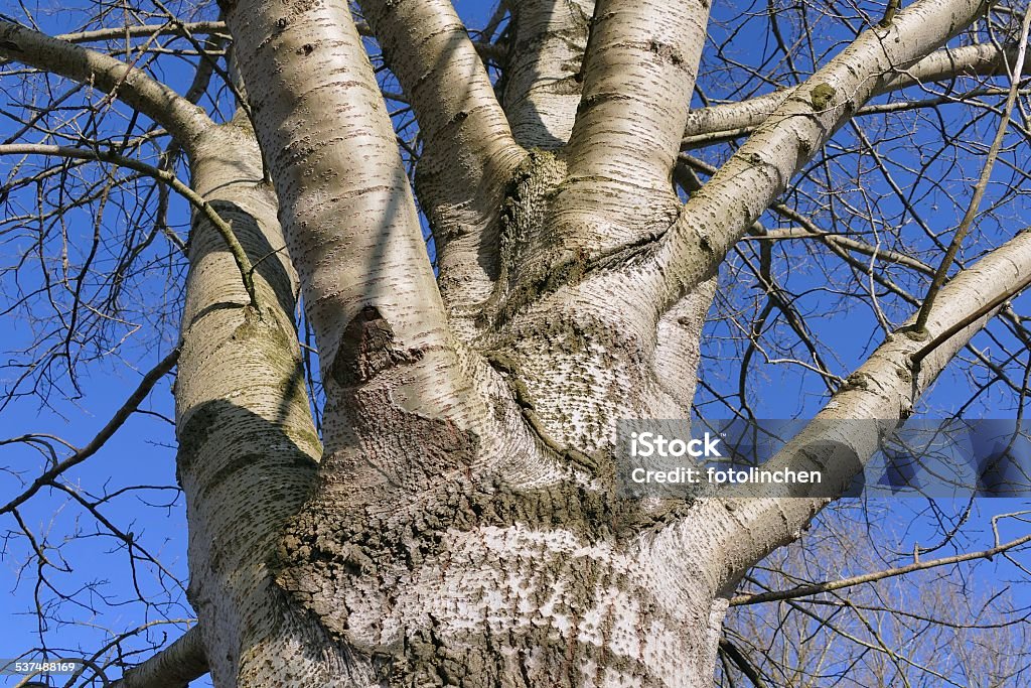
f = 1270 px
Query: Range to the knot on trunk at (x=369, y=350) (feet)?
Result: 7.1 feet
Query: Could you work out the distance between the knot on trunk at (x=369, y=350) and the point at (x=695, y=23) (feet)?
Result: 4.0 feet
Query: How far is it from the point at (x=650, y=7) over to the point at (x=606, y=191) (feet)?
Result: 1.7 feet
Query: For this image, is the point at (x=650, y=7) less than 19 feet away from the camera?
Result: Yes
Query: distance camera the point at (x=695, y=23)
[feet]
Result: 9.4 feet
Query: Which is closer to where the photo was taken from, the point at (x=688, y=562) or the point at (x=606, y=191)?
Result: The point at (x=688, y=562)
